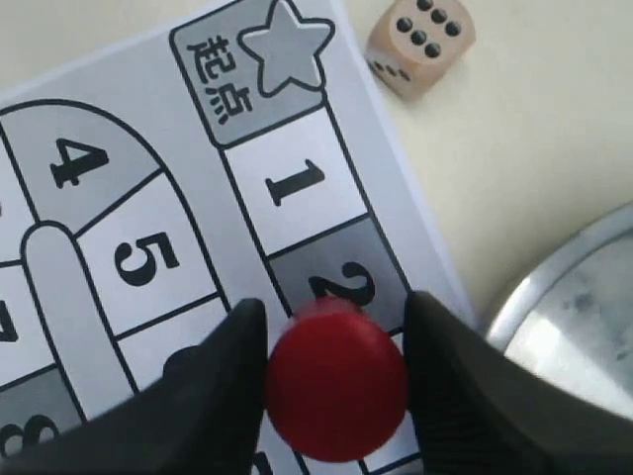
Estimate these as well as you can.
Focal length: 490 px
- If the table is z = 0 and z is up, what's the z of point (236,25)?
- Its height is 0.000 m.
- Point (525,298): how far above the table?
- Its height is 0.044 m.
